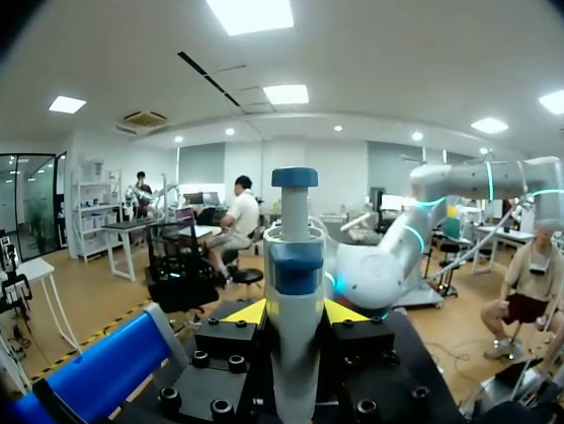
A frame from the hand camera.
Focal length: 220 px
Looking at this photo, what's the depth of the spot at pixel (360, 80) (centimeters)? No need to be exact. Around 228 cm.
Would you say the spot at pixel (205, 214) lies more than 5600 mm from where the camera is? No.
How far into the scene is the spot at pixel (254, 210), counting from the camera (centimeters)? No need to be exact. It's roughly 243 cm from the lens.
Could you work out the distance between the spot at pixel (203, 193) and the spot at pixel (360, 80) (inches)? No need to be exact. The distance is about 189 in.
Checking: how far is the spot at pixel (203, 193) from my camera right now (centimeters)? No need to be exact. I'd estimate 568 cm.
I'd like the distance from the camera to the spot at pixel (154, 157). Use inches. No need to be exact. It's 200 in away.
